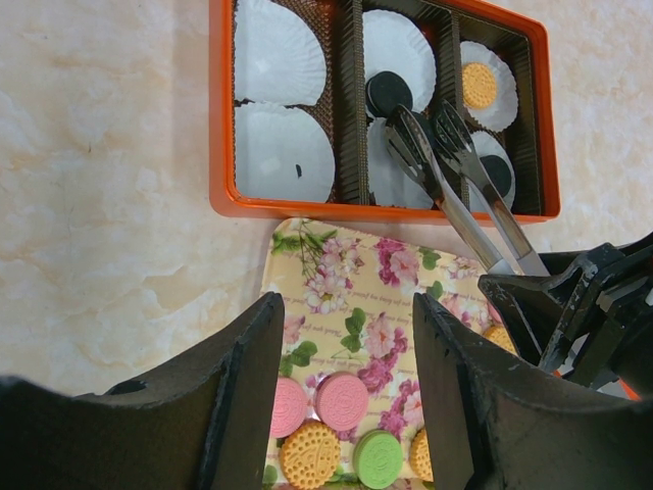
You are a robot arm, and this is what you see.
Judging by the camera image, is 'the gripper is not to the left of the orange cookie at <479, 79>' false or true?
False.
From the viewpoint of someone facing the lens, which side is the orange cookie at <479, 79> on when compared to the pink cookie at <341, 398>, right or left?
Left.
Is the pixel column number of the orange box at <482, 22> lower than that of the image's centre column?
No.
